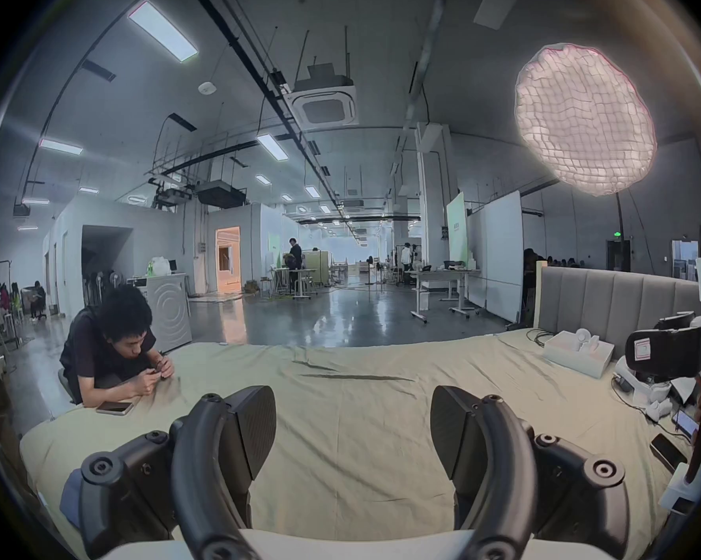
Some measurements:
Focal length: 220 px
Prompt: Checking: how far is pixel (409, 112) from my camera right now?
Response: about 4.14 m

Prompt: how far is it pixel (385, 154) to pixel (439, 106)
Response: about 2.60 m

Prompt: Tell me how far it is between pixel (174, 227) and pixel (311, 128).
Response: about 5.80 m

